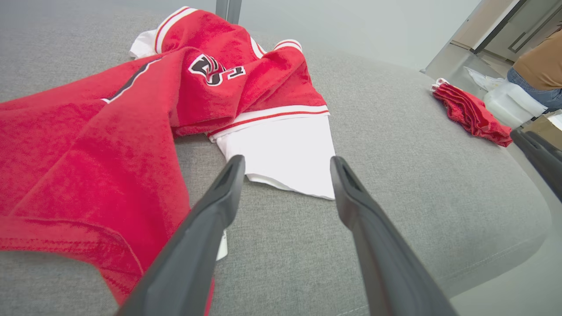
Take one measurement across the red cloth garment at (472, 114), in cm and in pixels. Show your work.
Actual span ≈ 19.2 cm
Edge pixels: (434, 87), (511, 142)
Apparent span = sqrt((511 - 434)^2 + (142 - 87)^2) = 95 px
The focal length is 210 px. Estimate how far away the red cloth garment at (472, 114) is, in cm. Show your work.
Distance from the camera = focal length * actual span / apparent span = 210 * 19.2 / 95 = 42.4 cm
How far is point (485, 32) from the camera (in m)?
3.24
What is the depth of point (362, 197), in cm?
7.8
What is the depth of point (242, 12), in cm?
69.2
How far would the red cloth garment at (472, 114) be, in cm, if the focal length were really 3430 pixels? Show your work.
Distance from the camera = focal length * actual span / apparent span = 3430 * 19.2 / 95 = 693.2 cm
